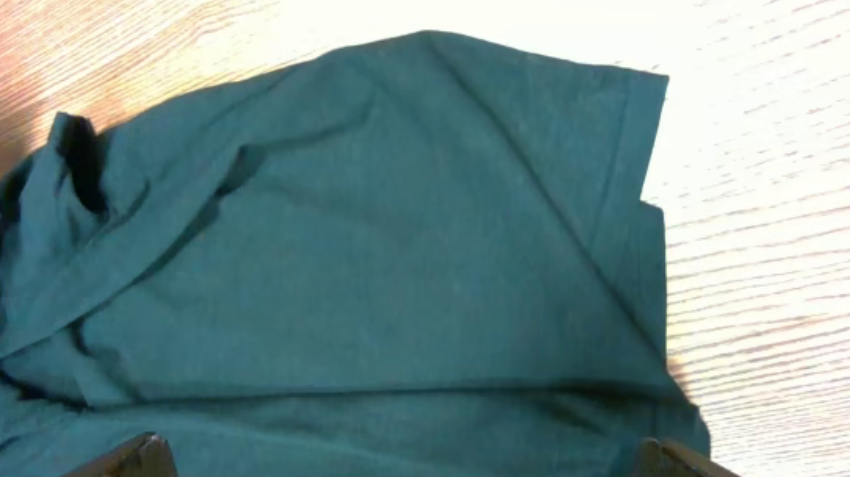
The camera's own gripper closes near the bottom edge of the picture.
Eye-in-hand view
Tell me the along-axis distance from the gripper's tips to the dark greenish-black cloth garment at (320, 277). It's 22.9 centimeters.
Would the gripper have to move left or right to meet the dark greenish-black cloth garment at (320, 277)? Left, that's it.
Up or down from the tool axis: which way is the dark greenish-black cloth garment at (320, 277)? The gripper should go down.
